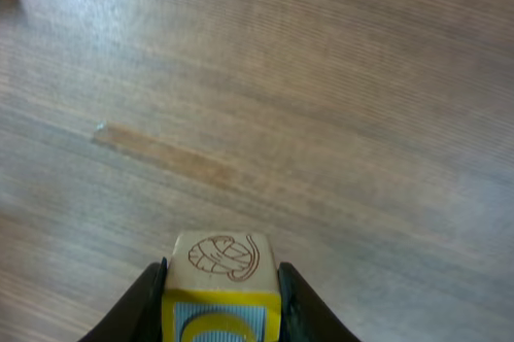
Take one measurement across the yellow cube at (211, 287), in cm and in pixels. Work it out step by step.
Actual span ≈ 2.7 cm
Edges: (165, 287), (278, 287)
Span in pixels = 278 − 165 = 113 px
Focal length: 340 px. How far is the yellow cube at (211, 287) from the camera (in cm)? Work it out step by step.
Distance from the camera = focal length × actual span / span in pixels = 340 × 2.7 / 113 = 8.1 cm
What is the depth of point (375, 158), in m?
0.186
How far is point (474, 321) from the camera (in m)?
0.201
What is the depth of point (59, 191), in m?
0.221
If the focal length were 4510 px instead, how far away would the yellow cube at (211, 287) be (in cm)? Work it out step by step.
Distance from the camera = focal length × actual span / span in pixels = 4510 × 2.7 / 113 = 107.8 cm
